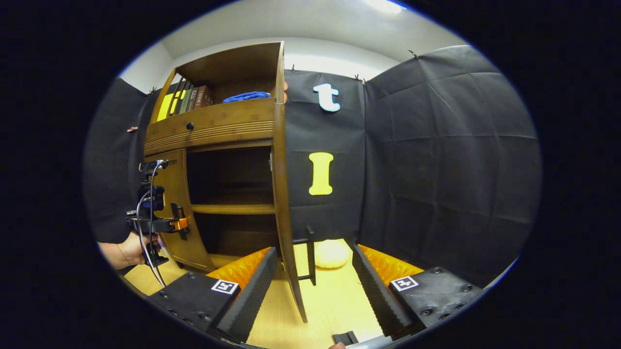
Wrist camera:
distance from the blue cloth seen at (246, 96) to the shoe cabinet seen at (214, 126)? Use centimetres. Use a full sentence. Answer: The straight-line distance between the blue cloth seen at (246, 96) and the shoe cabinet seen at (214, 126) is 20.4 cm.
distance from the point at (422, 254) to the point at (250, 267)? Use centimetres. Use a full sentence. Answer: The straight-line distance between the point at (422, 254) and the point at (250, 267) is 100.7 cm.
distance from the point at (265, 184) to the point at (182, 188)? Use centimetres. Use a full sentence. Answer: The straight-line distance between the point at (265, 184) and the point at (182, 188) is 44.7 cm.
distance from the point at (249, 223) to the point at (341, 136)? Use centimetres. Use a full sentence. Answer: The straight-line distance between the point at (249, 223) and the point at (341, 136) is 94.4 cm.
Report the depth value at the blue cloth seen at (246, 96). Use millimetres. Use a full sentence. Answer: The blue cloth seen at (246, 96) is at a depth of 477 mm.
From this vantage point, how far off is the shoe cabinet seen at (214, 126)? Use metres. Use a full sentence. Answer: The camera is separated from the shoe cabinet seen at (214, 126) by 0.383 m.
